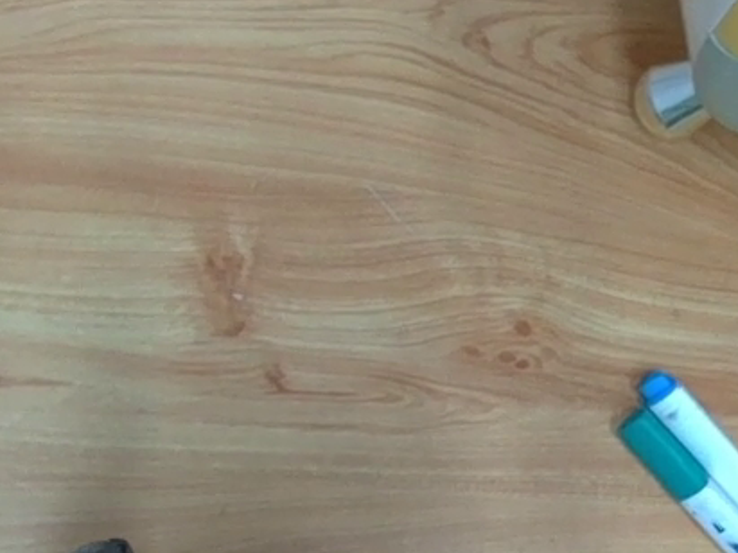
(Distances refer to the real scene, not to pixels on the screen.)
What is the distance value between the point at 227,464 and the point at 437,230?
3.79 inches

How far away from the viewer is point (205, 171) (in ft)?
1.155

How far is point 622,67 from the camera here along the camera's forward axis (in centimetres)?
39.1

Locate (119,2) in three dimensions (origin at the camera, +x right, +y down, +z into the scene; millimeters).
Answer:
(-72, -78, 359)

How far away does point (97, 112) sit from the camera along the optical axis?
35.0 cm

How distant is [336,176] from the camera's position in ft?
1.184

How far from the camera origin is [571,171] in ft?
1.242

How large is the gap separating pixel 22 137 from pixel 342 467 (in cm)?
12.9

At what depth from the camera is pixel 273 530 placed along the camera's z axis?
331mm

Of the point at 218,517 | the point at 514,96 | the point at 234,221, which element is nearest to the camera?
the point at 218,517

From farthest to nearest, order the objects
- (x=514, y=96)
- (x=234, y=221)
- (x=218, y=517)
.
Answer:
(x=514, y=96) > (x=234, y=221) > (x=218, y=517)

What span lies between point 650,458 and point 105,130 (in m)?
0.190

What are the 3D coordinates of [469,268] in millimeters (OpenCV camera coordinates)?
(32, -2, 363)

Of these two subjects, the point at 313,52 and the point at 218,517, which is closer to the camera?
the point at 218,517

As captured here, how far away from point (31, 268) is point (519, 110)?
0.515ft

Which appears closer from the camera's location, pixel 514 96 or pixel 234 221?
pixel 234 221

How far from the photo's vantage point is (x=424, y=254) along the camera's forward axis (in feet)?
1.185

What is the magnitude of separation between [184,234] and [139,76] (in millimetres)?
48

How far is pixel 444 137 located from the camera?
371mm

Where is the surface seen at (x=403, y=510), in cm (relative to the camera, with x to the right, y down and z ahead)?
(1.0, 6.9, 34.1)

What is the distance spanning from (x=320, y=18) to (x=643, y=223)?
12.0 centimetres

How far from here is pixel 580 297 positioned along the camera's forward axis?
1.211 ft

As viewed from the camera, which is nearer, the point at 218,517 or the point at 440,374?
the point at 218,517
